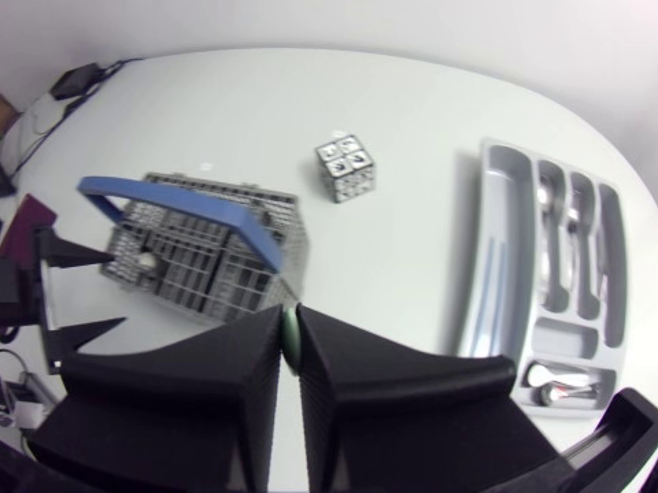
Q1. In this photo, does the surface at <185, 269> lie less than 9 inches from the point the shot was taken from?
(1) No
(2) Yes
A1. (1) No

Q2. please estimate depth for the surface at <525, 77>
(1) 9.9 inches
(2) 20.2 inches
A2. (2) 20.2 inches

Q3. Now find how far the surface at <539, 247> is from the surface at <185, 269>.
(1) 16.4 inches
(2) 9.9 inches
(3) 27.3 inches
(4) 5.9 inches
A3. (1) 16.4 inches

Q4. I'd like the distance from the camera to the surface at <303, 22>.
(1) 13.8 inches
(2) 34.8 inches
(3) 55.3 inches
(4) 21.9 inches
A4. (4) 21.9 inches

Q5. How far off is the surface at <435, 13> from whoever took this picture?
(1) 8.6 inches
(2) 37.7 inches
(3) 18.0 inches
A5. (3) 18.0 inches

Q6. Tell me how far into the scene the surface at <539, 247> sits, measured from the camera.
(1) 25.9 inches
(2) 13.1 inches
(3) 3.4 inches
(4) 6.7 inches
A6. (2) 13.1 inches

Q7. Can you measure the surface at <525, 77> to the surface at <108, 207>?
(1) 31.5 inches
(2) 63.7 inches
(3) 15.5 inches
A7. (1) 31.5 inches

